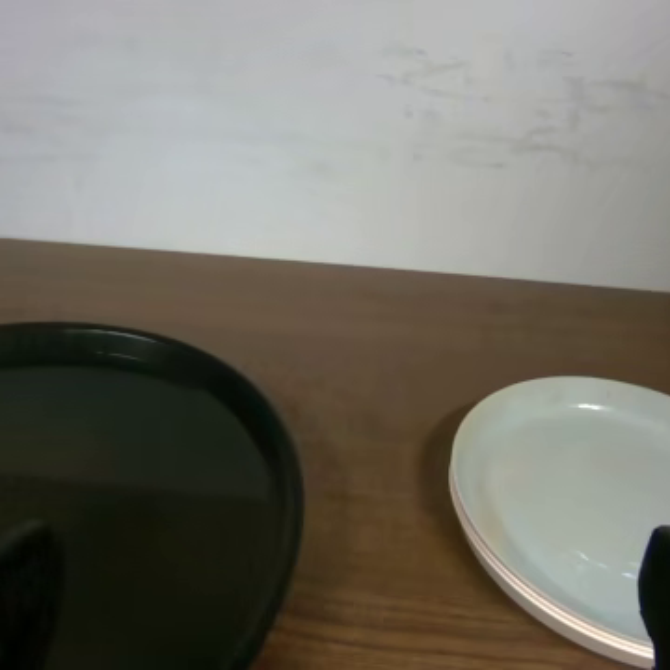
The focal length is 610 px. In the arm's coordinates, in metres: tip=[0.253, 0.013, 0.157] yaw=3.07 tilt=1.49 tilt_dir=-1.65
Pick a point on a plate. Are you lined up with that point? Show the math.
Plate: at (596, 462)
Where the gripper would land if lowered straight down: below the picture
Offset right in the picture ≈ 0.156 m
Offset up in the picture ≈ 0.216 m
Picture right, in the arm's axes = (cos(yaw), sin(yaw)) = (cos(3.07), sin(3.07)) = (-0.997, 0.072)
Picture up, in the arm's axes = (-sin(yaw), cos(yaw)) = (-0.072, -0.997)
Move = offset right × picture right + offset up × picture up = 0.156 × (-0.997, 0.072) + 0.216 × (-0.072, -0.997) = (-0.171, -0.204) m
Target = tip + move = (0.253, 0.013) + (-0.171, -0.204) = (0.082, -0.191) m
Distance to move = √((-0.171)² + (-0.204)²) = 0.266 m
Lined up (within 0.02 m)? 0.266 ≥ 0.02, so no
